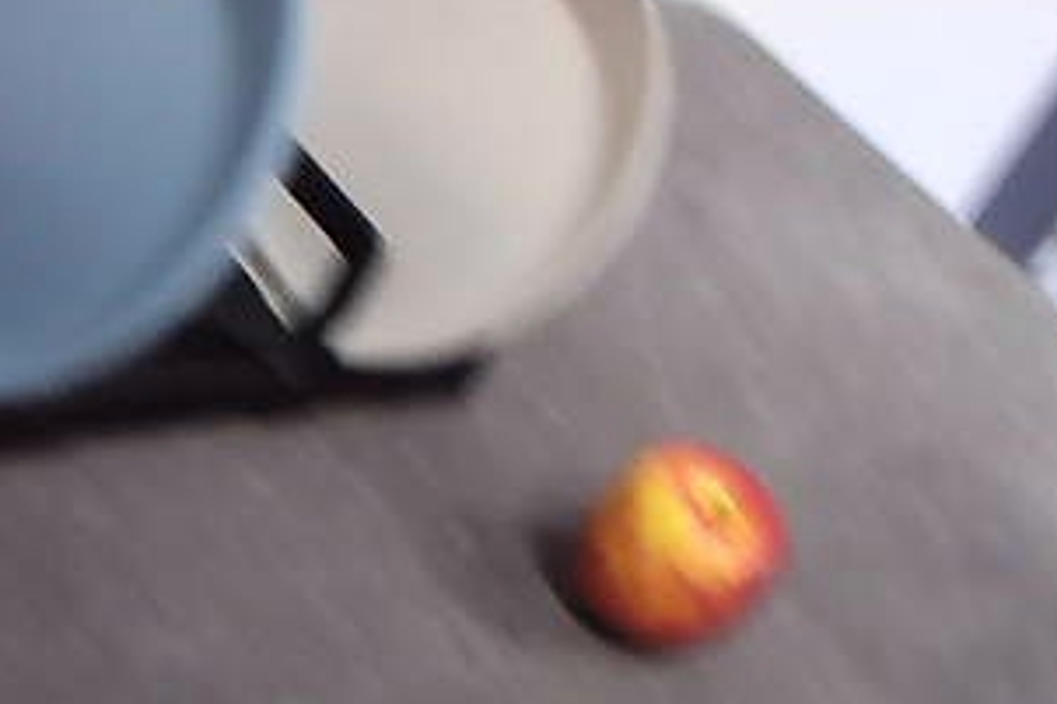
Find the distance between the blue plate and the camera. I need it in millimeters. Answer: ~490 millimetres
Tell me the width of the apple in the real world. I need it in millimeters. Answer: ~66 millimetres
how far apart the apple near column 680, row 551 and the blue plate near column 89, row 145
I need it in millimeters. Answer: ~228 millimetres
What distance is the apple from the camera at? I need it in millimeters. Answer: ~548 millimetres
